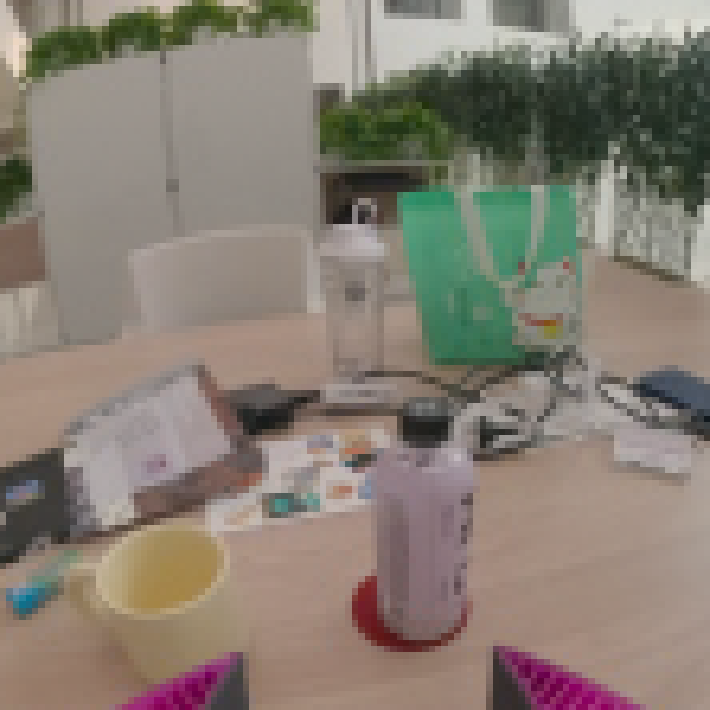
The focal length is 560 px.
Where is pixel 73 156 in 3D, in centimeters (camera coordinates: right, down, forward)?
(-154.7, -116.3, 268.9)

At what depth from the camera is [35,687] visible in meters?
0.310

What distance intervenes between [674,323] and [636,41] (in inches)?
107.37

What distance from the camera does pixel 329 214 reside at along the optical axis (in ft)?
10.995

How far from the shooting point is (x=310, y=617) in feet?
1.274

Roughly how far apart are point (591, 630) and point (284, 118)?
3032 mm

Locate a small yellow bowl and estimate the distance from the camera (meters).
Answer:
(163, 578), 0.377 meters

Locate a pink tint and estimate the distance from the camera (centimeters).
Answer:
[418,534], 30.4 centimeters

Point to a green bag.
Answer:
[495, 265]

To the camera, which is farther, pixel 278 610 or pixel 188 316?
pixel 188 316

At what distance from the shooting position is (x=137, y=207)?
9.466 ft

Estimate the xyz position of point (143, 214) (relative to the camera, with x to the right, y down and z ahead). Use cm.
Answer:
(-116.7, -81.8, 290.7)

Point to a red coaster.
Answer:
[374,617]

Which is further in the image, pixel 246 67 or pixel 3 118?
pixel 3 118

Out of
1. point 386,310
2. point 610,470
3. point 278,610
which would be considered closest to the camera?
point 278,610

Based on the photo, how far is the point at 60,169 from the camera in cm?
269.6

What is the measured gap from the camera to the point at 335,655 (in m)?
0.352

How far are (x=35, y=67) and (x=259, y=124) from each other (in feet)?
4.664

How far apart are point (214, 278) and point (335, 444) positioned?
66.2cm

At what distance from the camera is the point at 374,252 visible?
2.398ft

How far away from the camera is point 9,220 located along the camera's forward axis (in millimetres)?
2811
